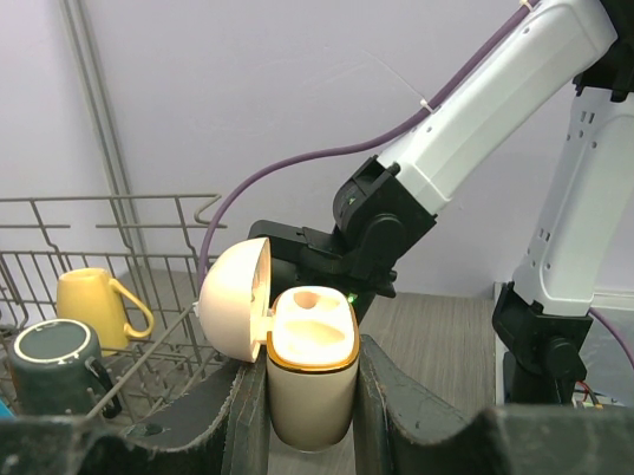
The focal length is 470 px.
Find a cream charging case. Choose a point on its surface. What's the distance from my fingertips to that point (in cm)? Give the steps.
Where the fingertips would meet: pixel (311, 343), depth ≈ 14.9 cm
Cream charging case: pixel (309, 336), depth ≈ 11.2 cm
Forward = object depth − fingertip depth = 11.2 − 14.9 = -3.7 cm
Right of the fingertips ≈ 0.0 cm
Down from the fingertips ≈ -0.6 cm
Straight-line distance = √(forward² + right² + down²) = √((-3.7)² + 0.0² + (-0.6)²) = 3.7 cm
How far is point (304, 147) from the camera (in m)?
0.787
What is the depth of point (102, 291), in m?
0.573
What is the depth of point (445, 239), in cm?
78.6
